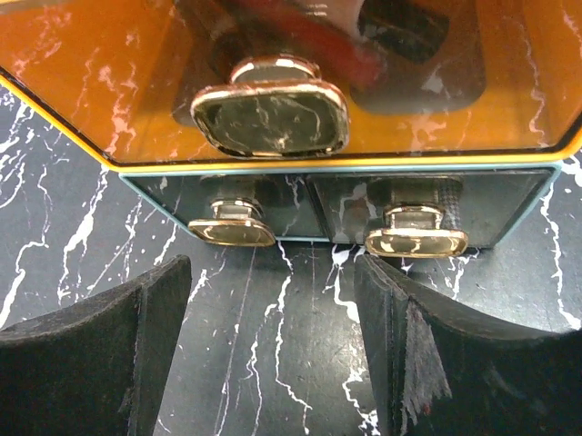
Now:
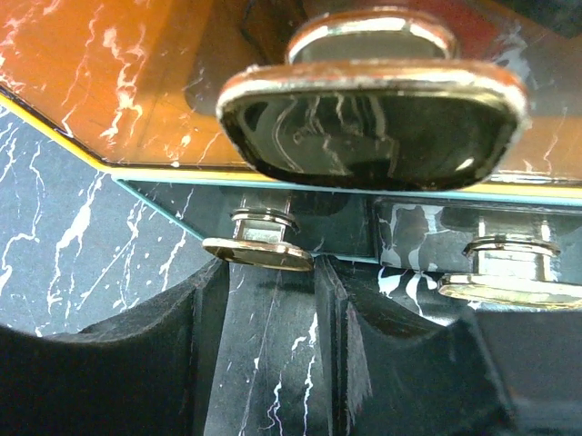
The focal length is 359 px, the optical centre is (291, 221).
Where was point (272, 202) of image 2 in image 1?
[241, 191]
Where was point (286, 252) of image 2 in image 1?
[252, 225]
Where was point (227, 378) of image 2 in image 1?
[213, 342]
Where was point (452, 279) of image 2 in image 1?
[371, 234]
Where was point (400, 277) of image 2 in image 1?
[349, 251]
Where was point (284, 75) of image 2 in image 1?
[224, 90]
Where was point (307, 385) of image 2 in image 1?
[278, 341]
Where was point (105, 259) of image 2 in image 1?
[107, 257]
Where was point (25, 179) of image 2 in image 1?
[34, 196]
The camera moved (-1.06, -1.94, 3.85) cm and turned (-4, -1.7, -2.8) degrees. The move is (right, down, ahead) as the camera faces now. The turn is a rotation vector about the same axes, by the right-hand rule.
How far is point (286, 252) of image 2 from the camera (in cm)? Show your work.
Match in image 1: (252, 225)
Lens distortion: small
With the camera's turn undone = (252, 225) rotated by (4, 1.7, 2.8) degrees = (263, 198)
Shift in y = 198 − 252 = -54 px
Pixels from centre = 198 − 221 = -23 px
Depth = (focal length × move down − pixels from centre × move ahead) ÷ shift = (359 × (-1.94) − (-23) × 3.85) ÷ (-54) = (-696.46 − (-88.55)) ÷ (-54) = -607.91 ÷ (-54) = 11.3 cm
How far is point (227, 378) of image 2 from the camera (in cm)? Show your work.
Match in image 1: (213, 342)
Lens distortion: small
With the camera's turn undone = (213, 342) rotated by (4, 1.7, 2.8) degrees = (220, 310)
Shift in y = 310 − 378 = -68 px
Pixels from centre = 310 − 221 = 89 px
Depth = (focal length × move down − pixels from centre × move ahead) ÷ shift = (359 × (-1.94) − 89 × 3.85) ÷ (-68) = (-696.46 − 342.65) ÷ (-68) = -1039.11 ÷ (-68) = 15.3 cm
